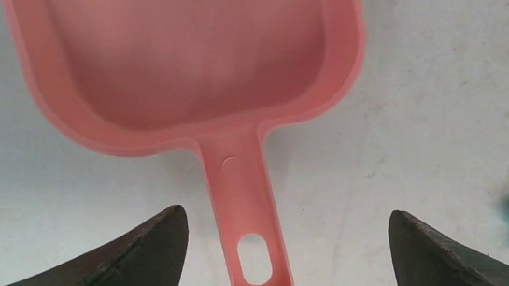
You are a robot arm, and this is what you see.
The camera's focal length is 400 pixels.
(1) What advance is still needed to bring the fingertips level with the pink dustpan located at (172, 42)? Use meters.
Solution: 0.083 m.
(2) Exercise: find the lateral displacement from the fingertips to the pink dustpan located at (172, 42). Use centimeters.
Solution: 5.2 cm to the left.
